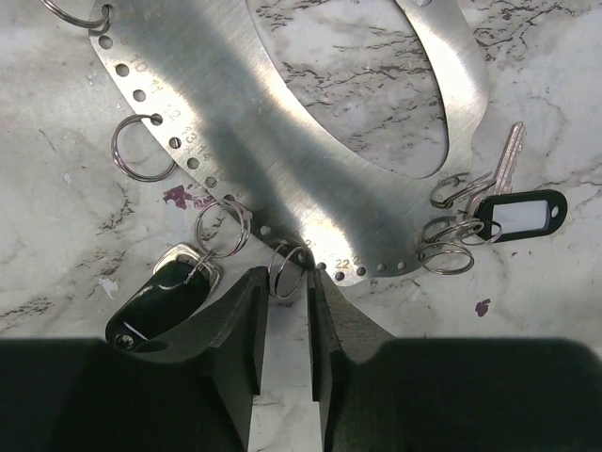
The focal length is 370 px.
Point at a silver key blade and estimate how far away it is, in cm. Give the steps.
Pixel: (506, 165)
Endpoints: (499, 194), (518, 123)
Size in the image = sqrt((518 - 499)**2 + (194 - 123)**2) = 73 px
True size ~ 3.2 cm
Distance = focal length * true size / size in the image = 370 * 3.2 / 73 = 16.2 cm
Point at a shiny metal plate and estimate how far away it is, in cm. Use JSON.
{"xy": [191, 56], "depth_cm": 13.1}
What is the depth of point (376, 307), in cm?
17.1
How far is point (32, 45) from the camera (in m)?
0.12
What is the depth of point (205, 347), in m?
0.07
